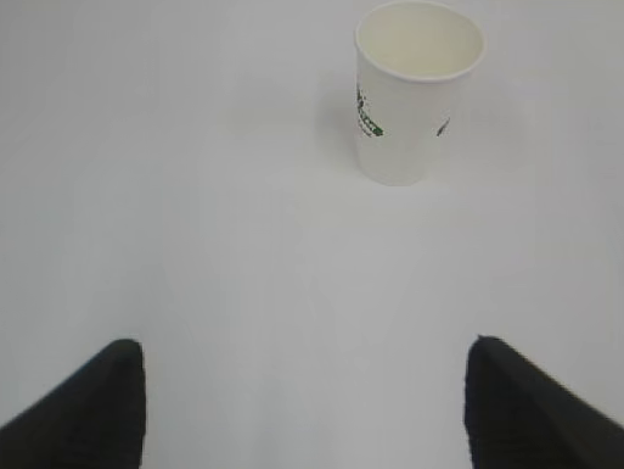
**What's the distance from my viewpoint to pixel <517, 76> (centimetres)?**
55.5cm

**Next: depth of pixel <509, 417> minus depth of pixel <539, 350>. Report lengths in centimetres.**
-28.9cm

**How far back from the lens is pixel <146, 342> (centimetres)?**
37.1cm

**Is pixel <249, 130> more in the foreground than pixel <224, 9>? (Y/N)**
Y

